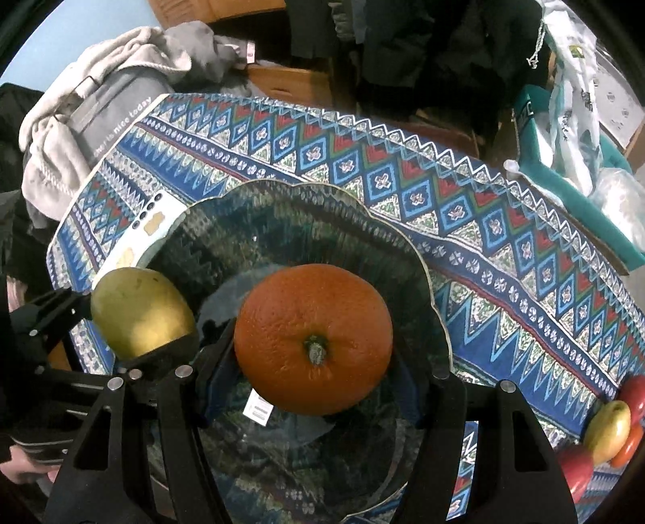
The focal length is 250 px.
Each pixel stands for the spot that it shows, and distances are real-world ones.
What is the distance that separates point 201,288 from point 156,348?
107 mm

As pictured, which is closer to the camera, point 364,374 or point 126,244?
point 364,374

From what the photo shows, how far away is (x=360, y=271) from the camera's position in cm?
18.2

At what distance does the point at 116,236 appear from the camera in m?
0.257

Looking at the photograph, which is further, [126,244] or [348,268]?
[126,244]

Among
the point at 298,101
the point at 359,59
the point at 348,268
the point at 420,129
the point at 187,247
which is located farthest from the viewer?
the point at 298,101

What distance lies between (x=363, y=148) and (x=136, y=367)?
23.9 centimetres

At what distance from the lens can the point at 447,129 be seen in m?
0.506

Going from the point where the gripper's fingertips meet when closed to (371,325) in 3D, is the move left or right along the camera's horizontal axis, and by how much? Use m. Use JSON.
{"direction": "right", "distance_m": 0.019}

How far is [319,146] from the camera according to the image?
22.5 centimetres

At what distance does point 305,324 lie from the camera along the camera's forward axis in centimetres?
7.9

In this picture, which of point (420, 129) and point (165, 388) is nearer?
point (165, 388)

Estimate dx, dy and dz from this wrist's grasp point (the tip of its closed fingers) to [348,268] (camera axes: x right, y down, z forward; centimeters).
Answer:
(2.7, -3.1, 5.8)

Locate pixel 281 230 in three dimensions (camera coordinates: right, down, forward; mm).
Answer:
(-26, -26, 211)

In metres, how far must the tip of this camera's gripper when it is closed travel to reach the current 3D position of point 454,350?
0.093

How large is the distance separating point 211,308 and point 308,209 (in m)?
0.119

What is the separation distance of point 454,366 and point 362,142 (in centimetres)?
20.2

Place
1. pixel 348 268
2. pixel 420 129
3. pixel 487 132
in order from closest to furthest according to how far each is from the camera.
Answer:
pixel 348 268 → pixel 487 132 → pixel 420 129

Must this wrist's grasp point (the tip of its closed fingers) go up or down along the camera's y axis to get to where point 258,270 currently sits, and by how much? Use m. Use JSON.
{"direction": "up", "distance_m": 0.028}

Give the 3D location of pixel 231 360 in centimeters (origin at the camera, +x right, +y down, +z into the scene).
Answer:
(-3.1, 3.9, 8.8)

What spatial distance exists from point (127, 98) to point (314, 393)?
0.552 metres

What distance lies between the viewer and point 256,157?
0.245 meters

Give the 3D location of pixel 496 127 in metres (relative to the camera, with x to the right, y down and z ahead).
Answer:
(0.402, -0.289, 0.371)

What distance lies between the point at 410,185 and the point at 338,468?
8.80 inches

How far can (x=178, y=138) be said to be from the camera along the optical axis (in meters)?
0.285

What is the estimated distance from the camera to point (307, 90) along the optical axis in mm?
593

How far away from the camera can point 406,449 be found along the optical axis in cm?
11.4
